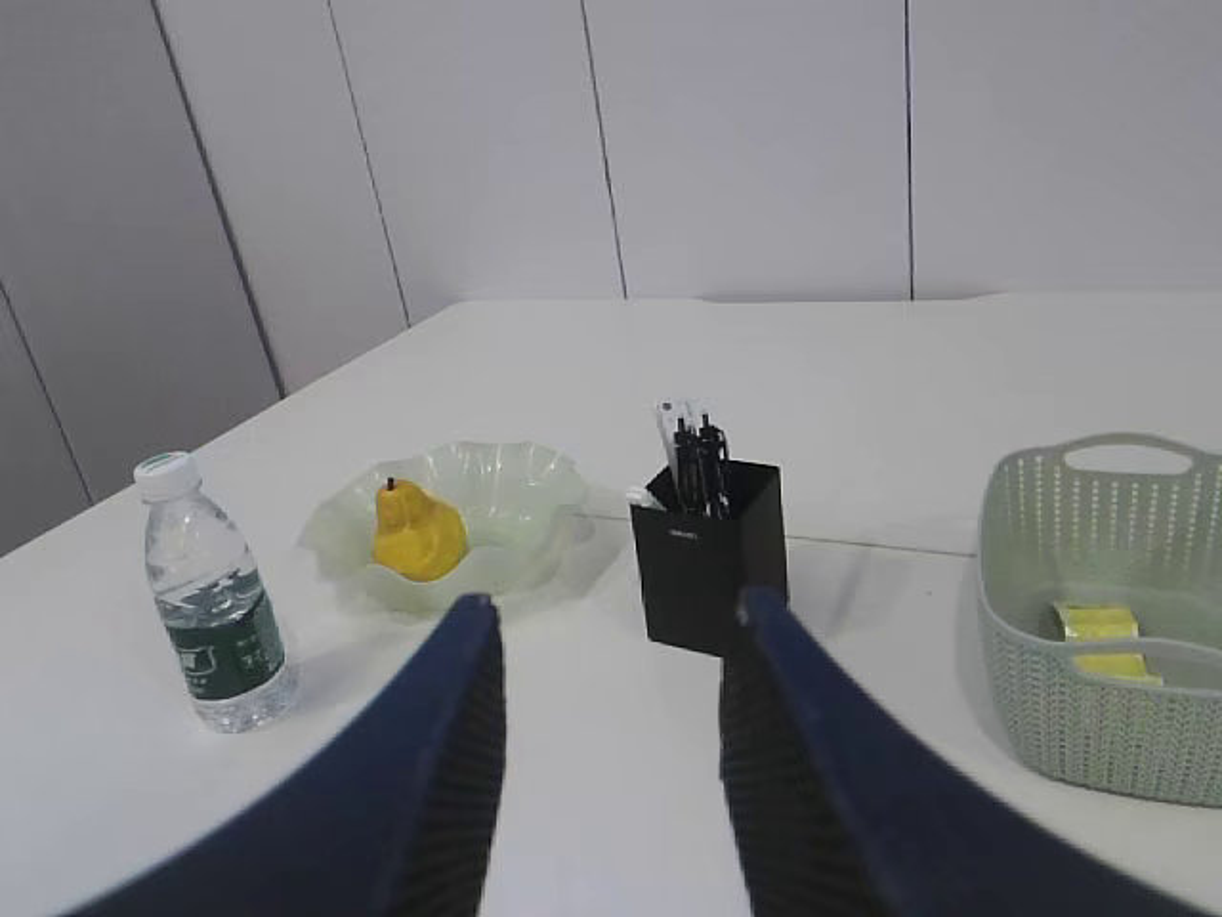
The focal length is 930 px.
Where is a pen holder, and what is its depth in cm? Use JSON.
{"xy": [697, 562], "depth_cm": 56.6}
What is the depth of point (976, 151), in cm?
108.2
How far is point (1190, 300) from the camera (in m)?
1.026
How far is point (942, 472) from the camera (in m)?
0.765
